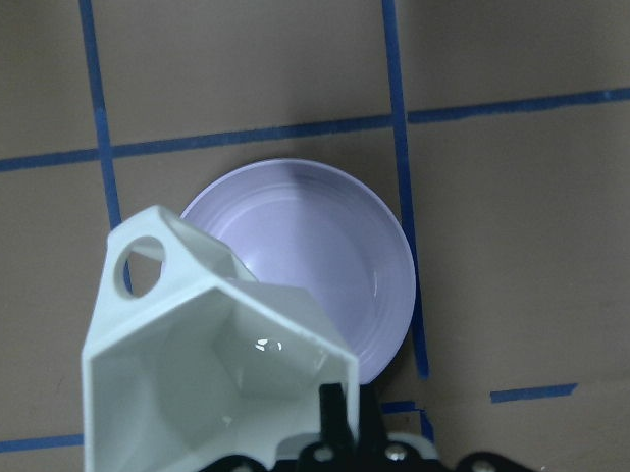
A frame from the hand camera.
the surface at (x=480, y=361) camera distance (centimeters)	40
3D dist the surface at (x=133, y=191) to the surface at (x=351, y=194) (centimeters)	18
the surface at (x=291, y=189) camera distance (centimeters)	38
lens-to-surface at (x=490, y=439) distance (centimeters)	40
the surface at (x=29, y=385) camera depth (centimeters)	41
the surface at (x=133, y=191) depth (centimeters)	39
